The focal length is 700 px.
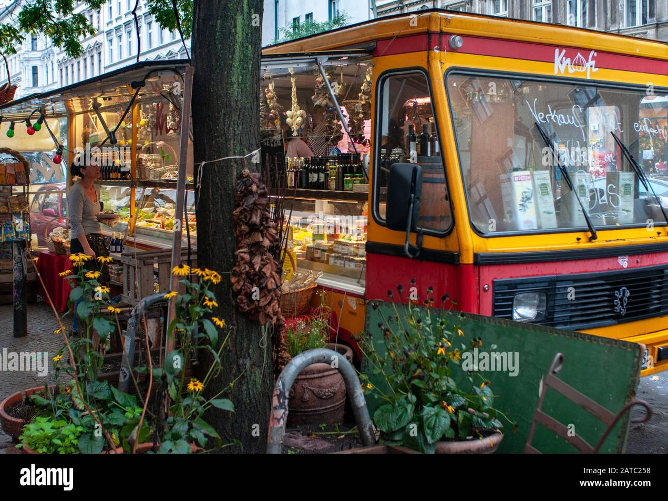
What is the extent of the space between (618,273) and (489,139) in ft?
4.51

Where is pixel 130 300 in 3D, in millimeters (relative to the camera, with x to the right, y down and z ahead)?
(-1644, 407, 5652)

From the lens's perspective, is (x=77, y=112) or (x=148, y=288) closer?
(x=148, y=288)

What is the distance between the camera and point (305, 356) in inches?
126

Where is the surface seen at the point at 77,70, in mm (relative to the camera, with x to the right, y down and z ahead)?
(-23618, -16600, 64545)

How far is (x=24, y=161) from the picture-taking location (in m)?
10.9

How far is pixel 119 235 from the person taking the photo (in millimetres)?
9388

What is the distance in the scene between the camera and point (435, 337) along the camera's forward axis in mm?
3573

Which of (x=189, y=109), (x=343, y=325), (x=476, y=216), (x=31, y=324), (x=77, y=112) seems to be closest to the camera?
(x=189, y=109)

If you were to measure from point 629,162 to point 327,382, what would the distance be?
288 cm

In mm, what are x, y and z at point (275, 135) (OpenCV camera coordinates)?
(-632, -1231, 7525)

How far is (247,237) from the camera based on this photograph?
3.67 m

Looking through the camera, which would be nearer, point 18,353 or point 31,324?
point 18,353

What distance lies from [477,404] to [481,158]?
1952mm

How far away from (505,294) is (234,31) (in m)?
2.36

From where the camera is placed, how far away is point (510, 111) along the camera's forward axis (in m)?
4.86

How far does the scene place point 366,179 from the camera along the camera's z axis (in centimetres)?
593

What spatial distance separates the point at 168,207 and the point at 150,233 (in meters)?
0.55

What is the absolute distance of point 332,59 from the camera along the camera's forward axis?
524 centimetres

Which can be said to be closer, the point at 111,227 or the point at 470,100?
the point at 470,100

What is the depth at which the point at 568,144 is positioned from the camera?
5083 mm

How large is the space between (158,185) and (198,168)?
18.5 ft

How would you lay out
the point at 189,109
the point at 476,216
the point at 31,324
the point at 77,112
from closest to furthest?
the point at 189,109 → the point at 476,216 → the point at 31,324 → the point at 77,112
